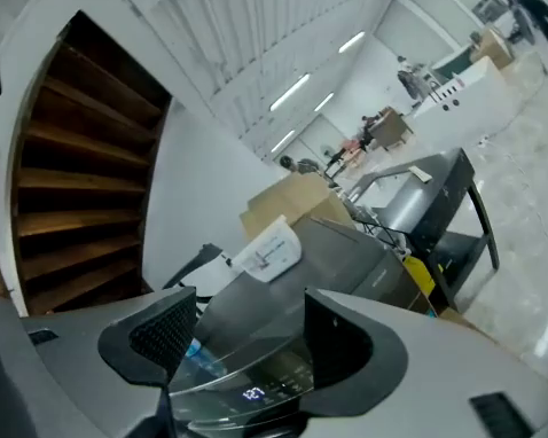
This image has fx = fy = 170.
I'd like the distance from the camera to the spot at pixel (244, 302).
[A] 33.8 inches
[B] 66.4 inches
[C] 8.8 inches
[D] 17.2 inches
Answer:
D
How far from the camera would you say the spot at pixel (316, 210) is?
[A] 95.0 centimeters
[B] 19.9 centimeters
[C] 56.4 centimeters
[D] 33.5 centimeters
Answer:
A
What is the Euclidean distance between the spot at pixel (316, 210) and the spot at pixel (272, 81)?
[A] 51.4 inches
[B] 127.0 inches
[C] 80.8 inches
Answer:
B
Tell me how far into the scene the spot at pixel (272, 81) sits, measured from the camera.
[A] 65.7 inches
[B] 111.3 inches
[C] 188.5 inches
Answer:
B
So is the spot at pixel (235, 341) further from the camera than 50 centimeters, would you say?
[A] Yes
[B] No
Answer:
B
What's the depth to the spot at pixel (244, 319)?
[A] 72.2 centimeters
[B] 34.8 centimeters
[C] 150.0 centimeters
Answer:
B
